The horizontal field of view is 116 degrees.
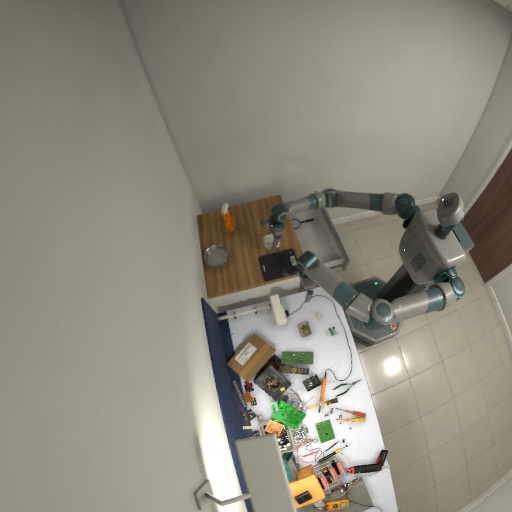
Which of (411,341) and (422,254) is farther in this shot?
(411,341)

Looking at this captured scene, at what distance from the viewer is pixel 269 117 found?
1.412 metres

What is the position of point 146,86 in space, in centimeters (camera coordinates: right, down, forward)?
(-54.8, -84.9, 98.7)

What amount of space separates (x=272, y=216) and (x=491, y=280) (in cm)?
262.6

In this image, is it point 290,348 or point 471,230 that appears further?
point 471,230

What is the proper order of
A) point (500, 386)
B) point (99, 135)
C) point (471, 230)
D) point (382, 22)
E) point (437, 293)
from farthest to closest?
point (471, 230) → point (500, 386) → point (382, 22) → point (437, 293) → point (99, 135)

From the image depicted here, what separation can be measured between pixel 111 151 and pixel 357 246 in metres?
2.400

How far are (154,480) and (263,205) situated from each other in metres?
1.603

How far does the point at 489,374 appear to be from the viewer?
1.598m

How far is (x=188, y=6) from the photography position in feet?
2.401

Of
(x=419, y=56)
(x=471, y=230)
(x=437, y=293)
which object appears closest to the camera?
(x=437, y=293)

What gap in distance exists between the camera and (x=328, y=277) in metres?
0.883

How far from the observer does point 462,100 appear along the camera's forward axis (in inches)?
53.56

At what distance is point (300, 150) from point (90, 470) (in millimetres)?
1911

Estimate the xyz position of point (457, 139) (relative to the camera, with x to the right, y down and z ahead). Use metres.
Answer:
(2.007, -1.160, 1.768)

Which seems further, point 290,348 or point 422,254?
point 290,348

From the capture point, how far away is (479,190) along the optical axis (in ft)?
6.121

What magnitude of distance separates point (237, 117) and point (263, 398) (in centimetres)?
163.4

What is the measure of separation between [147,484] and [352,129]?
2.077 m

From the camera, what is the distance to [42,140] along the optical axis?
0.976ft

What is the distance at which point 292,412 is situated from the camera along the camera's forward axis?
113.2 cm

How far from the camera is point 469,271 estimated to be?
2163mm

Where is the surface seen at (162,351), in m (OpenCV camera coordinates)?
(-0.261, 0.266, 0.639)
